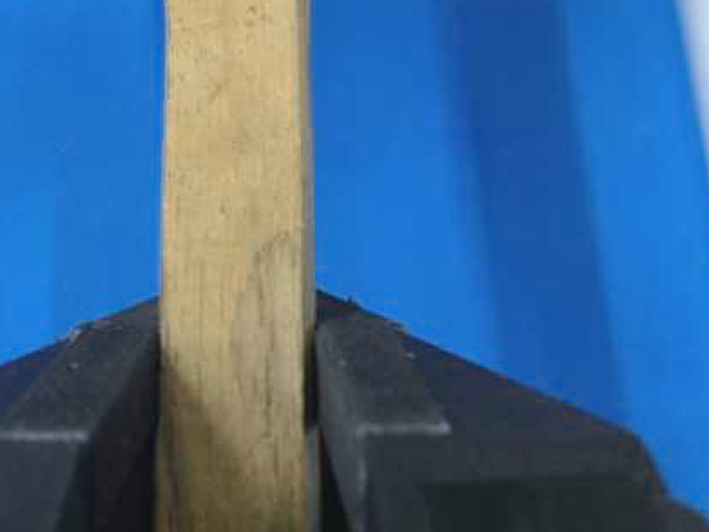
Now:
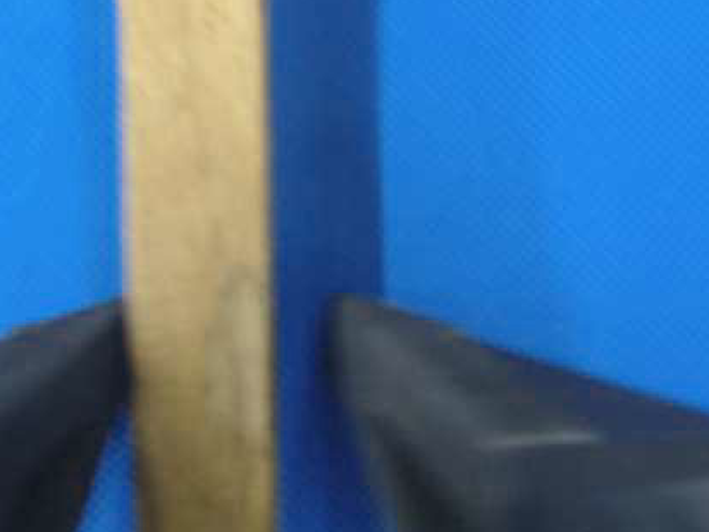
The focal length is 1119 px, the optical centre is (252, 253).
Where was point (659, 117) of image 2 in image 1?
[570, 283]
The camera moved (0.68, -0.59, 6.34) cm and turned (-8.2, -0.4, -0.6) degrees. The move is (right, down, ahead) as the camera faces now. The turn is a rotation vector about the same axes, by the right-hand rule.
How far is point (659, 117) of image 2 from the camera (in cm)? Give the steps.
In image 1: (570, 283)
Lens distortion: small
With the camera's turn undone = (570, 283) rotated by (8.2, 0.4, 0.6) degrees = (581, 126)
Shift in x = 581 − 659 = -78 px
Pixels from centre = 581 − 252 = 329 px
Depth = (focal length × move right − pixels from centre × move ahead) ÷ shift = (1119 × 0.68 − 329 × 6.34) ÷ (-78) = (760.92 − 2085.86) ÷ (-78) = -1324.94 ÷ (-78) = 17.0 cm
